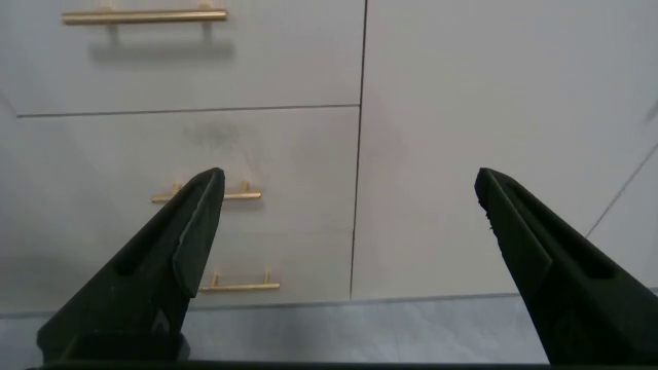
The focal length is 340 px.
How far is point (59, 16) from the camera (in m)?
0.312
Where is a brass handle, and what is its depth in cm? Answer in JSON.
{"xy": [268, 286], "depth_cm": 62.4}
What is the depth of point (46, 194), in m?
0.467
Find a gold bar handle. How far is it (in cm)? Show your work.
Location: (104, 16)
Opposite edges: (62, 17), (227, 14)
Span in pixels = √((227 − 62)² + (17 − 14)²) = 165 px
Real span ≈ 14.1 cm
Depth = focal length × real span / span in pixels = 340 × 14.1 / 165 = 29.1 cm
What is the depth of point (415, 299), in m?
0.782
